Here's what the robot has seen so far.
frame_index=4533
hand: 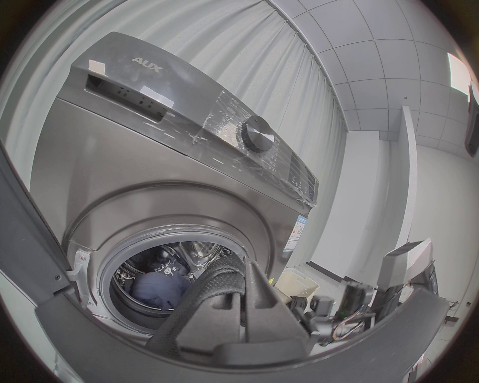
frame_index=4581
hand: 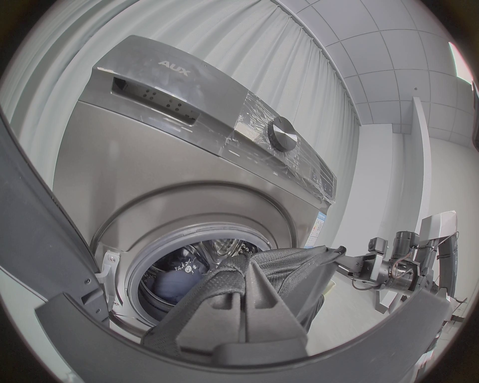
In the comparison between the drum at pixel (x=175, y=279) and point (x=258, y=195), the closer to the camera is point (x=258, y=195).
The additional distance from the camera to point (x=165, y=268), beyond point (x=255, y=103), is 29 cm.
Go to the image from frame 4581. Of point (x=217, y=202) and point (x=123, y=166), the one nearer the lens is point (x=123, y=166).
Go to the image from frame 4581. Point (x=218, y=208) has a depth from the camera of 19 cm.
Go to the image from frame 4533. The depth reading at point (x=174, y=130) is 14 cm.
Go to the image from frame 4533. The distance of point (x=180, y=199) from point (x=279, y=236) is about 24 cm.
